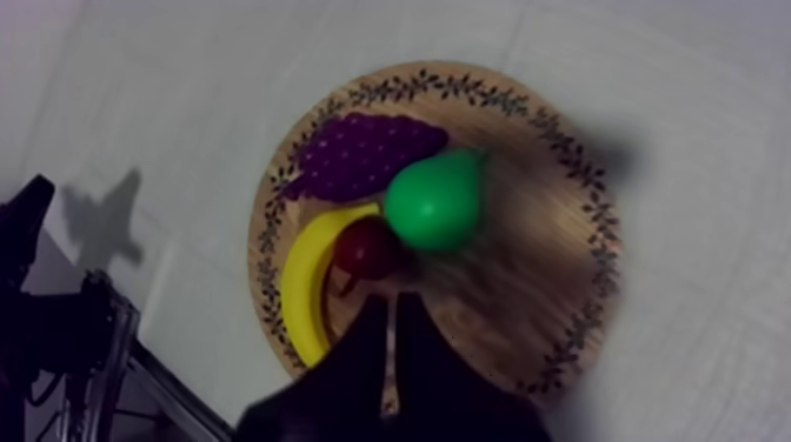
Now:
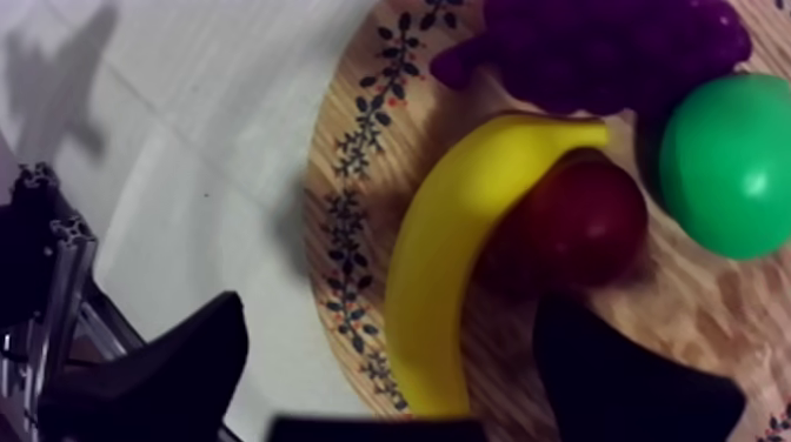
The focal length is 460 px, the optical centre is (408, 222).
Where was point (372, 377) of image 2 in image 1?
[290, 357]
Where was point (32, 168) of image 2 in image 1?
[93, 272]
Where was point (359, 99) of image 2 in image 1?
[266, 213]
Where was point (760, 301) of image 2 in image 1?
[502, 278]
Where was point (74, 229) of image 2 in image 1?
[125, 306]
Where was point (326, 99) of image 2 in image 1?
[252, 216]
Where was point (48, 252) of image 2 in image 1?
[109, 319]
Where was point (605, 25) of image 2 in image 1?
[346, 157]
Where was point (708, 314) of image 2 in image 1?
[467, 292]
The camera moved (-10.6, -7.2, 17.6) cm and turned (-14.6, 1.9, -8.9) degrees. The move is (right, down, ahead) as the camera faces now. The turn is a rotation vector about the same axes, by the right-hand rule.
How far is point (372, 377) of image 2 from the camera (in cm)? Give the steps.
In image 1: (290, 357)
Lens distortion: small
Corrected for the turn = (290, 357) rotated by (14.6, -1.9, 8.9) degrees = (268, 217)
Disparity in y = 217 - 377 = -160 px
Pixels from centre = 217 - 222 = -5 px
Depth = (focal length * move down - pixels from centre * move ahead) / disparity = (460 * (-7.2) - (-5) * 17.6) / (-160) = (-3312 - (-88)) / (-160) = -3224 / (-160) = 20.1 cm
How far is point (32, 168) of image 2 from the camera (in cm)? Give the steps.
In image 1: (93, 272)
Lens distortion: too large to triangulate
Depth by eye ≈ 25.6 cm
